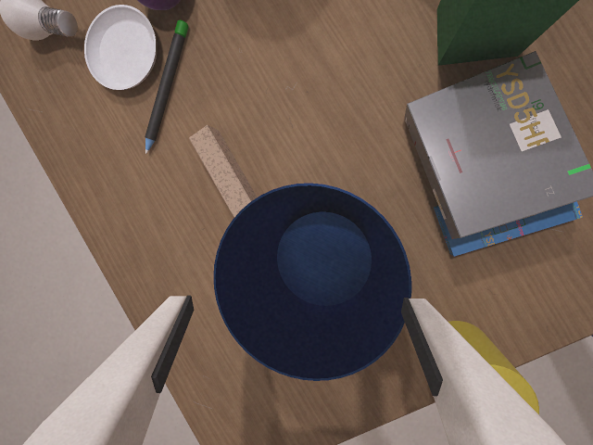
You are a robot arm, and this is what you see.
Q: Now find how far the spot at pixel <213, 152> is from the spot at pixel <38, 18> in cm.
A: 16 cm
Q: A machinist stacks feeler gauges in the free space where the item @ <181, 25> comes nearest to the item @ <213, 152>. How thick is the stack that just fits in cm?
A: 3 cm
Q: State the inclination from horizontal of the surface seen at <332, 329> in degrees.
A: 73°
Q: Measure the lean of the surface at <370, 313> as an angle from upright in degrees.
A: 16°
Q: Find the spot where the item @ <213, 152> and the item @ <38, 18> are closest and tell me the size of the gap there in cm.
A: 12 cm
